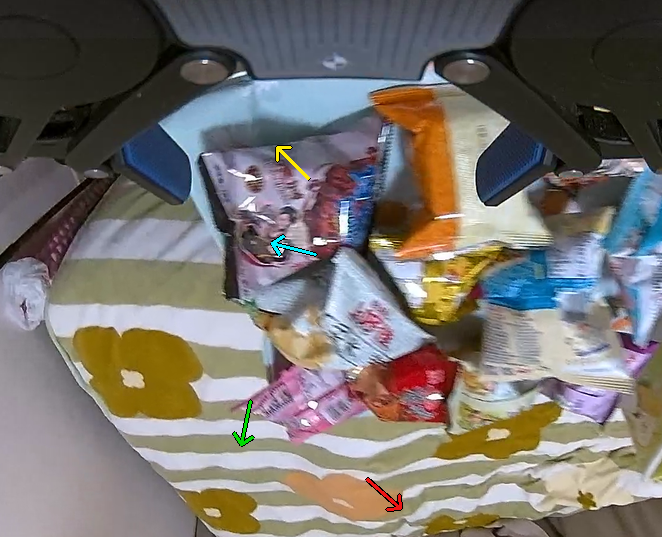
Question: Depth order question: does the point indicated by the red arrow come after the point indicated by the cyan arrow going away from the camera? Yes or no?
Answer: yes

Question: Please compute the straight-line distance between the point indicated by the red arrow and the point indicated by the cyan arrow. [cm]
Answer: 94.6 centimetres

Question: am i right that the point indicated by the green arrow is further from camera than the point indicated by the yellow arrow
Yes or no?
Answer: yes

